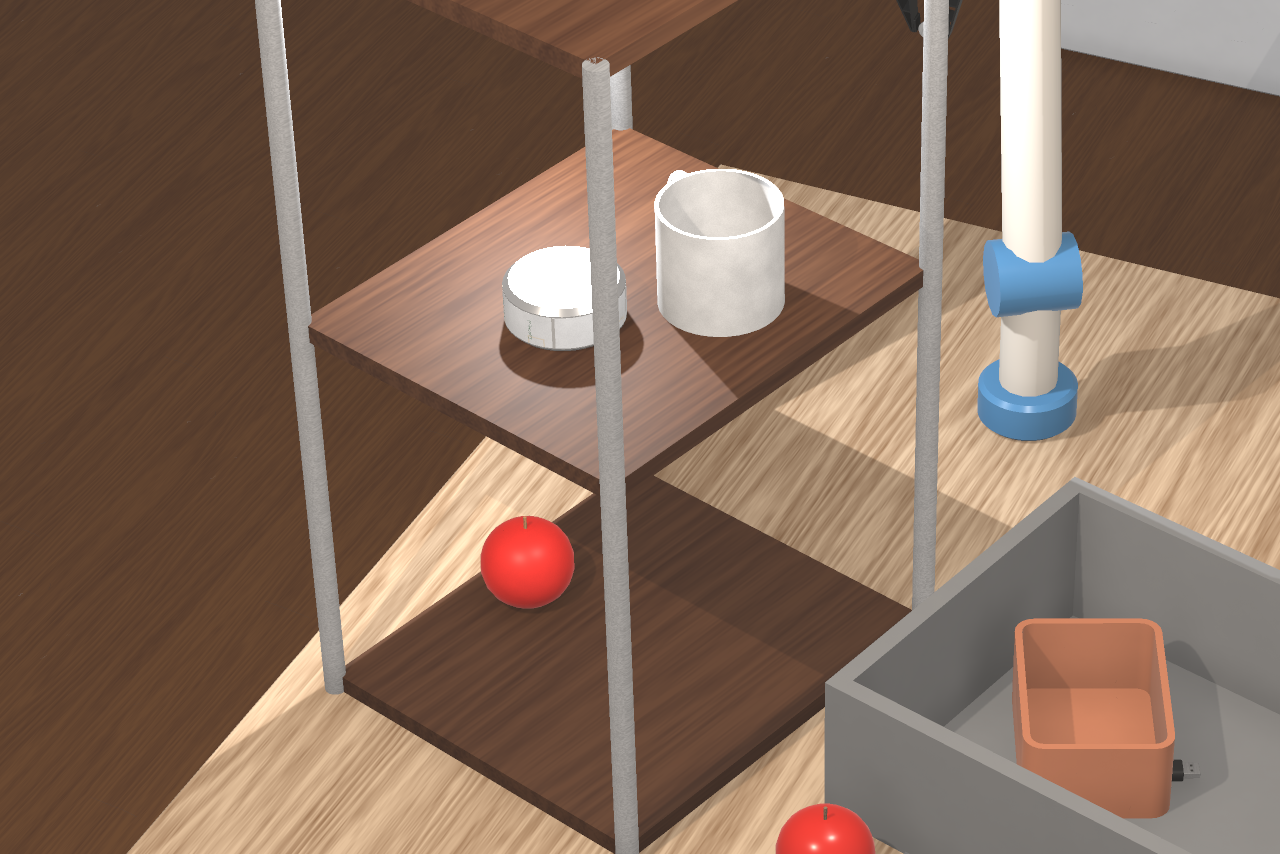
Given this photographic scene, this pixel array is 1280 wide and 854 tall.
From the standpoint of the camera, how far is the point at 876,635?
280.5 centimetres

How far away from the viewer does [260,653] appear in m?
3.820

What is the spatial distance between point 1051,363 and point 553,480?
40.8 centimetres

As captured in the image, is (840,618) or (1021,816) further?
(840,618)

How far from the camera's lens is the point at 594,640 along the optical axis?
9.217 feet

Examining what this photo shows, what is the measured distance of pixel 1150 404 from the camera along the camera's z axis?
3.053 m

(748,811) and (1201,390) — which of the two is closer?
(748,811)

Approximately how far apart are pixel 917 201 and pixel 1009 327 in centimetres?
149.5

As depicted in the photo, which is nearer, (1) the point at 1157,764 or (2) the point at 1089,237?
(1) the point at 1157,764

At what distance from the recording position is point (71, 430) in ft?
13.575

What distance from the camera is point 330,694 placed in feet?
9.153

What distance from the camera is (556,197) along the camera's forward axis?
8.910 feet

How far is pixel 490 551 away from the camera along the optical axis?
9.228ft

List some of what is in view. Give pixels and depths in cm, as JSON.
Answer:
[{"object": "mug", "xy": [720, 252], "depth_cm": 252.8}]

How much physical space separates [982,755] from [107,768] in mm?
1380

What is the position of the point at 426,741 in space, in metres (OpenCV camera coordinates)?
(-0.156, 0.230, 2.744)

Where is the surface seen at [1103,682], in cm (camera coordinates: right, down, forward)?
(34.1, 18.8, 275.8)

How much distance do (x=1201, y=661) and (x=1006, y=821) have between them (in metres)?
0.294
